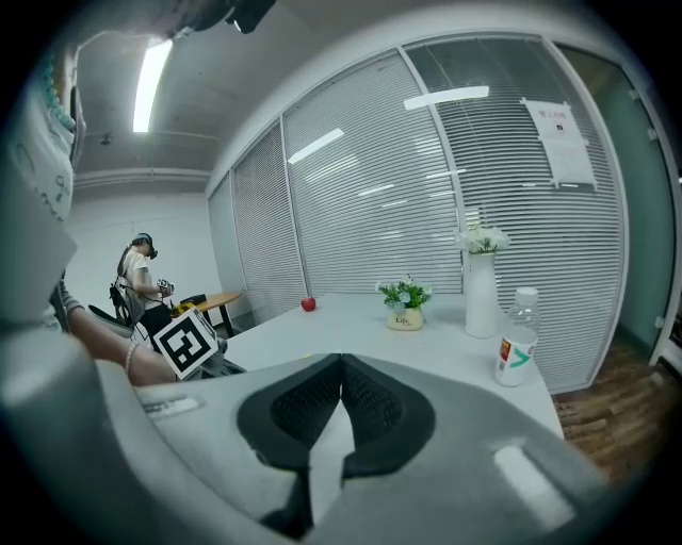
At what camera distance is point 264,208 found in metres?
1.431

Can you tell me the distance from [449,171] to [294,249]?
3.920ft

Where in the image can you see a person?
(140, 280)

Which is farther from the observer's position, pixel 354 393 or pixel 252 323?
pixel 252 323

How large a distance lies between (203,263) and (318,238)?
101.86 inches

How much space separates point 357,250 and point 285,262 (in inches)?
28.87

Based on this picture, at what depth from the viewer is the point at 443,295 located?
754mm

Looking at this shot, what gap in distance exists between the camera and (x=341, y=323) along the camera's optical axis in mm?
654

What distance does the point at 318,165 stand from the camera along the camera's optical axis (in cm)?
102.7

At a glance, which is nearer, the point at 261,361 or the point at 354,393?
the point at 354,393

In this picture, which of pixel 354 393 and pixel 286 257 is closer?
pixel 354 393

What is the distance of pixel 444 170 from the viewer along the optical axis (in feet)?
2.145

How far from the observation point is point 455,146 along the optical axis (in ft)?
1.913

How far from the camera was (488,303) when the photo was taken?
34.1cm

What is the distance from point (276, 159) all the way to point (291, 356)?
160.6cm

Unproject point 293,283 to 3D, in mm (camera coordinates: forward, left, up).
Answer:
(1400, 440, -79)

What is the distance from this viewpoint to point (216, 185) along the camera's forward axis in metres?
1.993

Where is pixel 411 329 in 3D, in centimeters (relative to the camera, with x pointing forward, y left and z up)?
(49.6, -23.0, -18.2)
